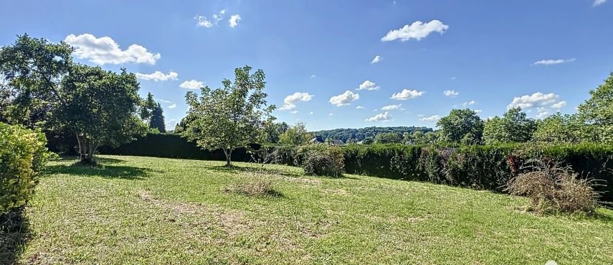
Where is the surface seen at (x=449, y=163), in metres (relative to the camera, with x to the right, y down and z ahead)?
(5.71, 1.23, 11.76)

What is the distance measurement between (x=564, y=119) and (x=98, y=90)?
45254 millimetres

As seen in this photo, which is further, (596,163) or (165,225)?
(596,163)

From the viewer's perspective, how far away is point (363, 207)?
6661mm

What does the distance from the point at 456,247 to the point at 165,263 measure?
148 inches

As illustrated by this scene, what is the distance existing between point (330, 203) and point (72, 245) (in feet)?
15.1

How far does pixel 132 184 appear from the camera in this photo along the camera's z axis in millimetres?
7941

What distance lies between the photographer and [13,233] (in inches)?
157

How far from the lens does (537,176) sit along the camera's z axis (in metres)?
7.12

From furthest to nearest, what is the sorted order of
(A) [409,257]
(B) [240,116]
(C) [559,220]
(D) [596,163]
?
(B) [240,116], (D) [596,163], (C) [559,220], (A) [409,257]

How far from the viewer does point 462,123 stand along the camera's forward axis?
47.8 m

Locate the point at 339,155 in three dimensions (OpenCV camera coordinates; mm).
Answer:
(1634, 1117, 14706)

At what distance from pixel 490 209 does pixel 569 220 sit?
1442 mm

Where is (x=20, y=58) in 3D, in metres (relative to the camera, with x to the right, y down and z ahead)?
(-10.38, -2.70, 11.49)

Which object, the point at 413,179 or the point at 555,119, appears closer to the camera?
the point at 413,179

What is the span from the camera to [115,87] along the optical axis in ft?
39.9

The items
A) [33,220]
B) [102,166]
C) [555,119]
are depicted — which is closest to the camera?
[33,220]

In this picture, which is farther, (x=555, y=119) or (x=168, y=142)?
(x=555, y=119)

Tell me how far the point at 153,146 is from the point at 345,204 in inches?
817

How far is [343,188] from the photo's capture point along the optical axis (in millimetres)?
9422

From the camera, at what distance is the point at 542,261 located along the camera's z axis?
12.6ft

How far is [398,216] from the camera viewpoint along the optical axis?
19.4 feet

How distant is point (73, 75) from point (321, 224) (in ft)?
41.8
